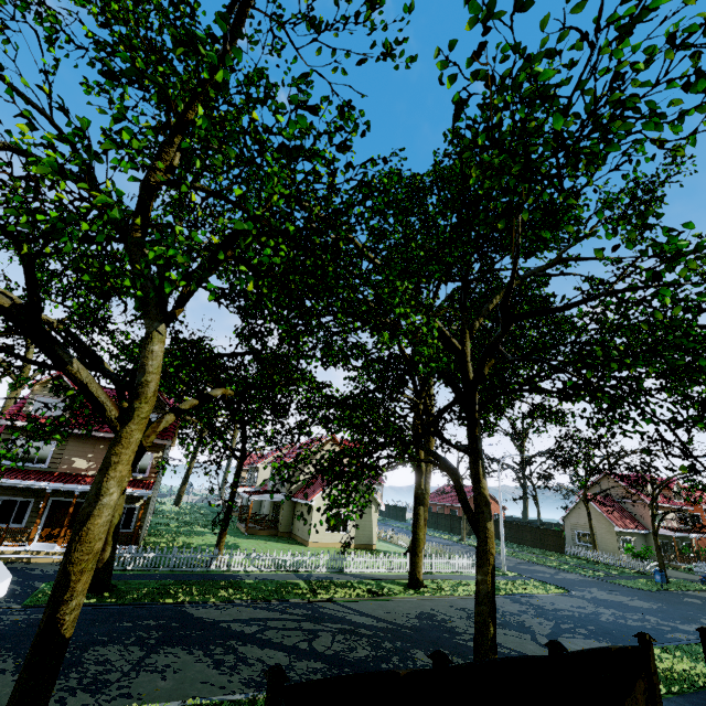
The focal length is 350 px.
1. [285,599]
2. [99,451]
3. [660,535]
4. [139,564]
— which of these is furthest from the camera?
[660,535]

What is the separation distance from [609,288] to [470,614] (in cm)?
1671

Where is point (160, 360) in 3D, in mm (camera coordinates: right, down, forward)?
(-4220, 157, 7738)

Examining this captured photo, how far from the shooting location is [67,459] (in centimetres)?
2005

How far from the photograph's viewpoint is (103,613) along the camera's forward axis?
481 inches

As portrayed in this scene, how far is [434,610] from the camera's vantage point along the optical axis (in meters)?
16.2

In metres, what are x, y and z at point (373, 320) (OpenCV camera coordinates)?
(0.58, -0.92, 9.98)

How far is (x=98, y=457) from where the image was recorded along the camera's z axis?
2066 cm

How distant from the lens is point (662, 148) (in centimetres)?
462

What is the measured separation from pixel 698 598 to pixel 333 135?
121 ft

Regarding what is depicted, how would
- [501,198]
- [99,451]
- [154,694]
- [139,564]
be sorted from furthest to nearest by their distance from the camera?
1. [99,451]
2. [139,564]
3. [154,694]
4. [501,198]

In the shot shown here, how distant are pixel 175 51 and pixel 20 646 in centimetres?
1450

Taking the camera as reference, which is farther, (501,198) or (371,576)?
(371,576)

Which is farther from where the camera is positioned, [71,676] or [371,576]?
[371,576]

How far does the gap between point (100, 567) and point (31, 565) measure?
5.22 m

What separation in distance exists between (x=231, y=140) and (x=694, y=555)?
56.8 meters

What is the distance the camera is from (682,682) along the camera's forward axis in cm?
1112

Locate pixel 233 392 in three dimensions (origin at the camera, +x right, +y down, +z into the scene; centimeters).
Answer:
(-394, 129, 1162)

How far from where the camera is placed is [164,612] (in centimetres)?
1285

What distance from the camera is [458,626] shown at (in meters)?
14.5

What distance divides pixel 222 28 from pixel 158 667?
13.3m

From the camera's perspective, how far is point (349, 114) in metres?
5.86

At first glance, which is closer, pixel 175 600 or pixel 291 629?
pixel 291 629
